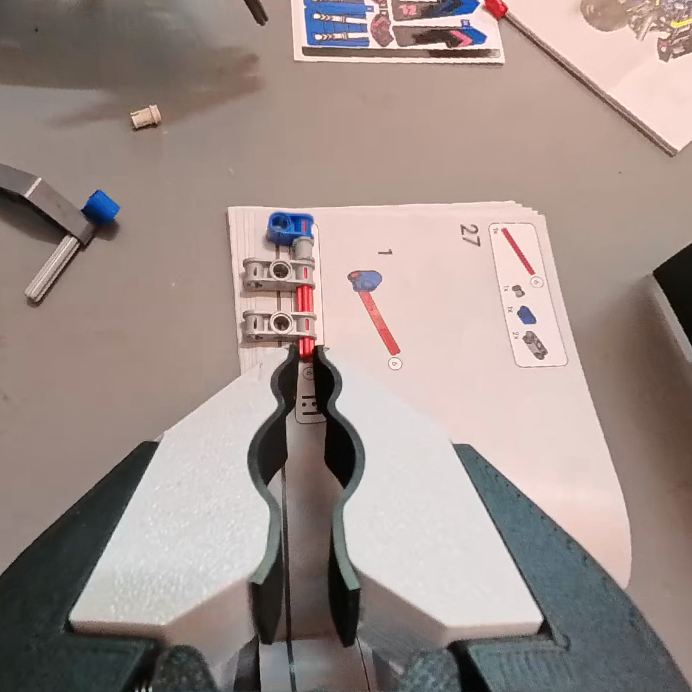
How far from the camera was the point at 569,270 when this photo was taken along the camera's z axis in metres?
0.184

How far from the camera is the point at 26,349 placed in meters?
0.143

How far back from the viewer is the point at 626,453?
0.528ft

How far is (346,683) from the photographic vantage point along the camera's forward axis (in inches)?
4.82

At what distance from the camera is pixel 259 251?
0.164 metres

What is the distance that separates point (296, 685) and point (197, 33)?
9.00 inches

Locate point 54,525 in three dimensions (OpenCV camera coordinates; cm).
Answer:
(-4.6, 2.9, 7.1)

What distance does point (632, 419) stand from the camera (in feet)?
0.545

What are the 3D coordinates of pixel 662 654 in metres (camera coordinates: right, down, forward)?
(0.039, 0.039, 0.061)

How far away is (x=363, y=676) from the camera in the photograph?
12.3 centimetres

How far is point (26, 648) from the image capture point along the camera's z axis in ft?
0.176

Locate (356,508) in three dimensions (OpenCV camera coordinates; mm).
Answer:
(1, 27, 78)

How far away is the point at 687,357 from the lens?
17.8 cm
